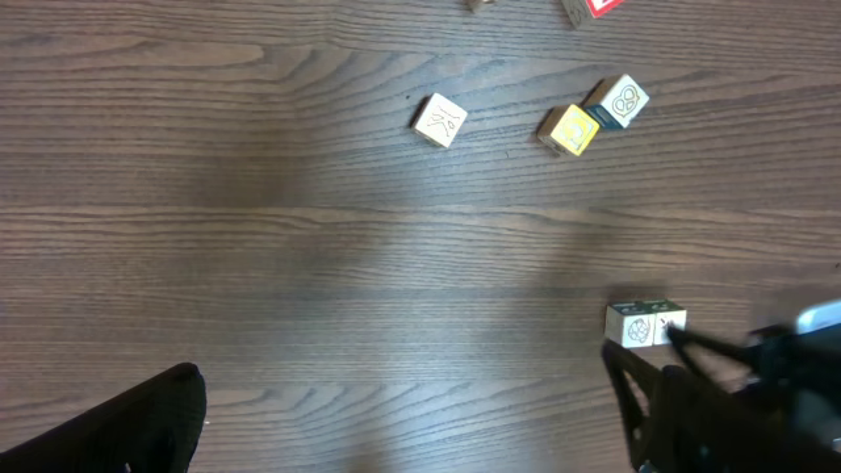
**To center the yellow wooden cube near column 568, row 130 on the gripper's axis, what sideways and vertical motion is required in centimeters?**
11.2 to the right, then 0.2 up

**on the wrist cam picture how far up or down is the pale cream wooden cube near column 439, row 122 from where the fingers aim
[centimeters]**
0.9 up

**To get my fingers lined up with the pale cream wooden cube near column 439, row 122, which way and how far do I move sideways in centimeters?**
1.3 to the right

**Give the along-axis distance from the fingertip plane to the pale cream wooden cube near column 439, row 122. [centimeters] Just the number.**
25.0

